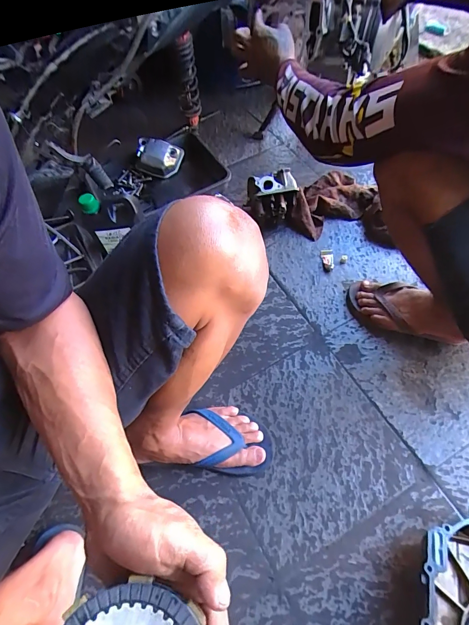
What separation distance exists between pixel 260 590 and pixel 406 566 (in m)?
0.222

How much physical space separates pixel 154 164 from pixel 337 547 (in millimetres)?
975

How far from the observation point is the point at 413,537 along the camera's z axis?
1.758 ft

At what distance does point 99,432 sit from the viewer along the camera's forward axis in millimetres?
293

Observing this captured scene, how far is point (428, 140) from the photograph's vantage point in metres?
0.351

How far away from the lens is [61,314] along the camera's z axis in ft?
1.132

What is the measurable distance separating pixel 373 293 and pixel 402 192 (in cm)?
32.3

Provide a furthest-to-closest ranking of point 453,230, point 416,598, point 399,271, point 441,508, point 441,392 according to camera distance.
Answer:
point 399,271 > point 441,392 > point 441,508 > point 416,598 > point 453,230

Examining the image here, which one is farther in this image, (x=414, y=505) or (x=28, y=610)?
(x=414, y=505)

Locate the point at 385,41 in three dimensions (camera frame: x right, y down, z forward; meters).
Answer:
(0.332, -0.597, 0.759)

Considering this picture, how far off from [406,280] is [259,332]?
13.90 inches

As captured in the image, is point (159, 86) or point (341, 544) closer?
point (341, 544)

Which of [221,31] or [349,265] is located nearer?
[349,265]

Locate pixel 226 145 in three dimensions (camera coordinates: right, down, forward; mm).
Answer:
(-26, -523, 1080)

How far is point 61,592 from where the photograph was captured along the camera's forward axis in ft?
1.523

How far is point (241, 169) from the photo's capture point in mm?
1017

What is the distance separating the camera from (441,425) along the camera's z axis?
61.3 centimetres

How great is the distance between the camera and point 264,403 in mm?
657

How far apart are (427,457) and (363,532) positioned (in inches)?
6.58

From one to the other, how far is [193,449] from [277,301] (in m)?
0.364

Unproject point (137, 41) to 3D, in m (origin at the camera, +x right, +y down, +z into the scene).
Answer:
(-0.198, -0.554, 0.703)

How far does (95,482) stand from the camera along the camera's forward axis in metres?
0.269

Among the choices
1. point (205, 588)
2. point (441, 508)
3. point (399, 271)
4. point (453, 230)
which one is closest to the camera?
point (205, 588)
